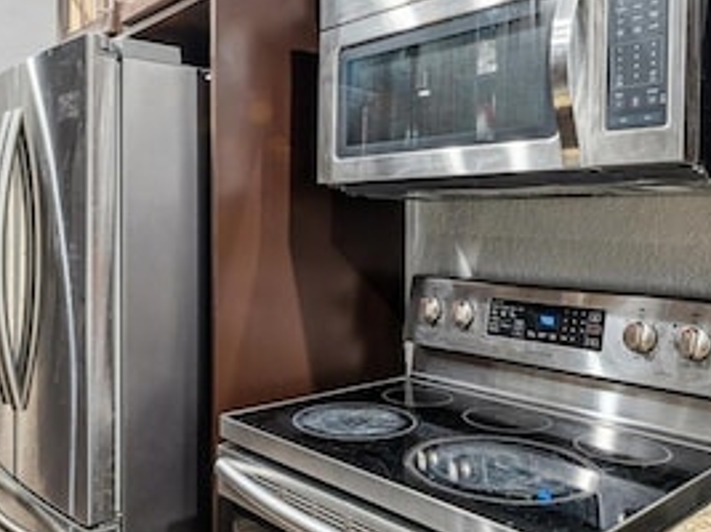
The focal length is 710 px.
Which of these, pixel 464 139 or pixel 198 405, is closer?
pixel 464 139

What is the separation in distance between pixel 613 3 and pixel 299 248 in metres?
0.90

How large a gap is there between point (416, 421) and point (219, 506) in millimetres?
438

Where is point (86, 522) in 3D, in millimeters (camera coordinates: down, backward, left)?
(518, -1454, 549)

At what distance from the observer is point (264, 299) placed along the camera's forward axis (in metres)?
1.64

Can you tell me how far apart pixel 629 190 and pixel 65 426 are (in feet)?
4.05

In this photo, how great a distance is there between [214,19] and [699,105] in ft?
3.22

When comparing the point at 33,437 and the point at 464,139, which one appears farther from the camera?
the point at 33,437

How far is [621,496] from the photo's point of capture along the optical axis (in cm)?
107

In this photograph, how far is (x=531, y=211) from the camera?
167cm

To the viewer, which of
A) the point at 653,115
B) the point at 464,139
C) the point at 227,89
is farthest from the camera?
the point at 227,89

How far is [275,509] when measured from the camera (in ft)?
4.16

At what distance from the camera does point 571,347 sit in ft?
4.93

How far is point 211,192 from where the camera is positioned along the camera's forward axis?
1.55 m

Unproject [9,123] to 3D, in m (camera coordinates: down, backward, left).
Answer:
(-0.34, -1.65, 0.83)

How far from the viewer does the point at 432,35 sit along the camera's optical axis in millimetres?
1317

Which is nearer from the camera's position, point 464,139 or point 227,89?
point 464,139

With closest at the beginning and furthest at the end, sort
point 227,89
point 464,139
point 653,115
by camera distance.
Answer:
1. point 653,115
2. point 464,139
3. point 227,89

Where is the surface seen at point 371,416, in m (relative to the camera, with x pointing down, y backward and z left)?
(0.31, -1.51, -0.03)

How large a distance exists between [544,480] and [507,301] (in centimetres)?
52

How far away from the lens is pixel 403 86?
1.38m

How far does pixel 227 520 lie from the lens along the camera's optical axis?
145 centimetres

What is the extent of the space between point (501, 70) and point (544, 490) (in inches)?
27.0
